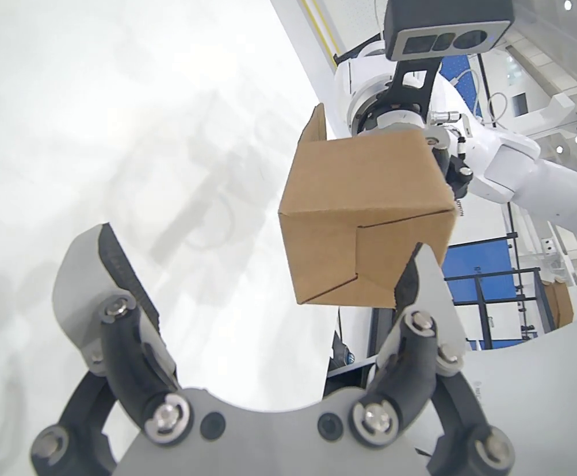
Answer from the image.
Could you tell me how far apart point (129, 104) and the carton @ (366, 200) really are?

24 centimetres.

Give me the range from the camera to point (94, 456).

6 centimetres.

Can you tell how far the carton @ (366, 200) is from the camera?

13 centimetres.

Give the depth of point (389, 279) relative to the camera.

15 centimetres.

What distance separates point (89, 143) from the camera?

21 centimetres.

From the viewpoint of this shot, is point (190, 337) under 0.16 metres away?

No.

